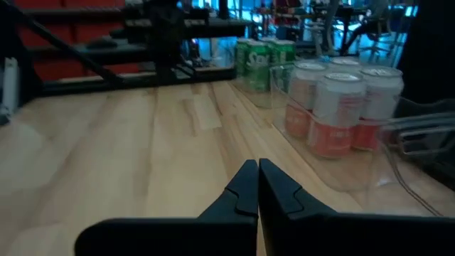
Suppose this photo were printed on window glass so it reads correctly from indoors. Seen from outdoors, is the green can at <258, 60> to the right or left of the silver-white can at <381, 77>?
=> Right.
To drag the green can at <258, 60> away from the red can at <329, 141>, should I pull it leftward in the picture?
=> Yes.
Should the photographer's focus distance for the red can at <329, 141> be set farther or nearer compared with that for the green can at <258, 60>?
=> Nearer.
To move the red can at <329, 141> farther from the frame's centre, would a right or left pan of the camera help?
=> Left.
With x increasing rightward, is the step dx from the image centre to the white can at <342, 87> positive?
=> Yes.
